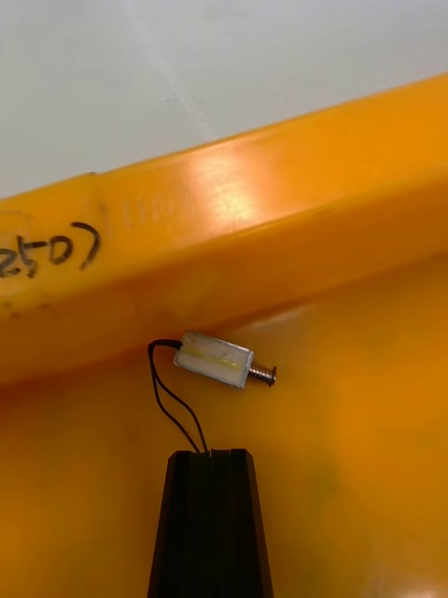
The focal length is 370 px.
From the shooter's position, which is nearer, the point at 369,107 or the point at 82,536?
the point at 369,107

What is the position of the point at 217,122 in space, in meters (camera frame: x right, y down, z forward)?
(0.001, -0.057, 0.125)

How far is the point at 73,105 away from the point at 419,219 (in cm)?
11.7

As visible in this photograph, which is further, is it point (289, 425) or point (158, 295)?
point (289, 425)

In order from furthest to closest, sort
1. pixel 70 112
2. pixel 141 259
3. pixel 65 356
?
pixel 70 112 > pixel 65 356 > pixel 141 259

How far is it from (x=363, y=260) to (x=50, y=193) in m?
0.07

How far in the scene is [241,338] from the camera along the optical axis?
112mm

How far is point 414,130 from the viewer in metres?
0.05

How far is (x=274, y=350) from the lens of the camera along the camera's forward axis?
111 mm

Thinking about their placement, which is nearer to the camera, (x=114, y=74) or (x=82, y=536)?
(x=82, y=536)

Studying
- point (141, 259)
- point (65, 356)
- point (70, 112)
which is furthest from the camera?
point (70, 112)

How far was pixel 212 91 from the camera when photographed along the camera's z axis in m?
0.13

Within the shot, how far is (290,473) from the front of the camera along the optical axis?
106 mm

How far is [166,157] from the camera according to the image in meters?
0.05

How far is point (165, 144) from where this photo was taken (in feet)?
0.41

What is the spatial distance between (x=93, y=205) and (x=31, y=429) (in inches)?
3.49

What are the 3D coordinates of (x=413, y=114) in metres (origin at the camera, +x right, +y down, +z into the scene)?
(0.028, -0.025, 0.052)

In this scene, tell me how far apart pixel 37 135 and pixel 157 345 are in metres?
0.08

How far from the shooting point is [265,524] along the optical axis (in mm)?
103

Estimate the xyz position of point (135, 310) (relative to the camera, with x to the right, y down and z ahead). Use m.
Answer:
(-0.015, 0.004, 0.070)

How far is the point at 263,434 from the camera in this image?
0.11 meters

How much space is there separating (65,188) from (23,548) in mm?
109

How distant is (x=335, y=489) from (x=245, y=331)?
52mm
